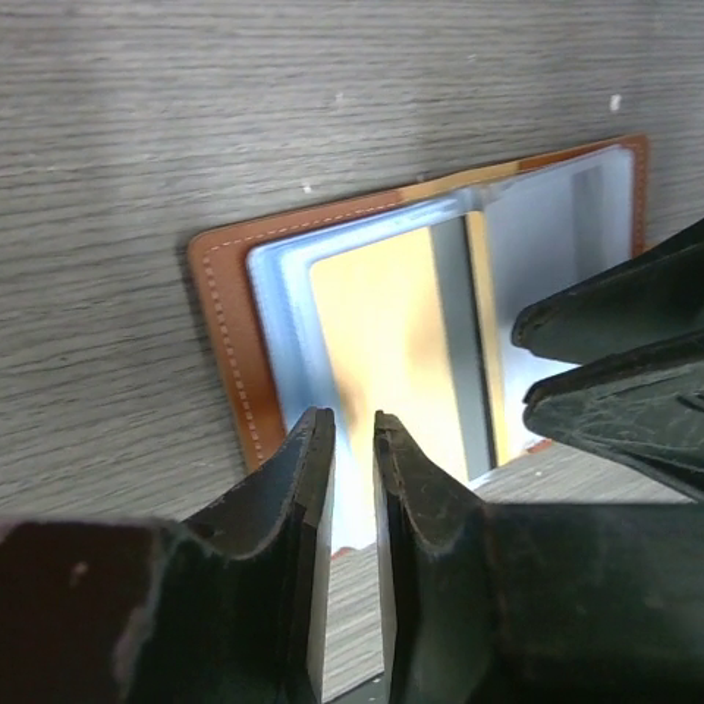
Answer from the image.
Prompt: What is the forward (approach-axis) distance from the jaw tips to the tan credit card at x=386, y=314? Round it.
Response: Estimated 0.03 meters.

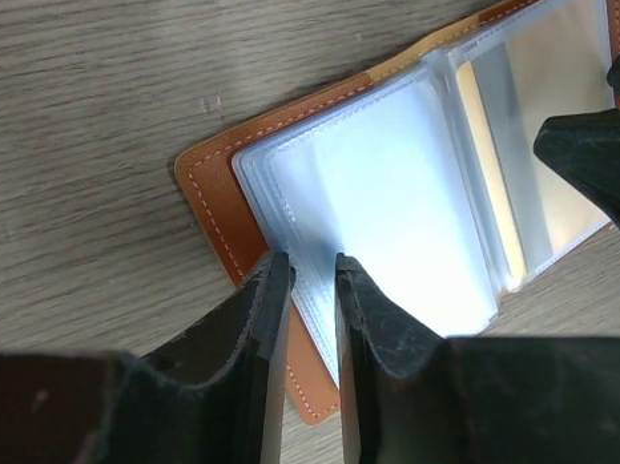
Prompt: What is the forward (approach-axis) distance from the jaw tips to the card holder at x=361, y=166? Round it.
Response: Estimated 0.02 meters.

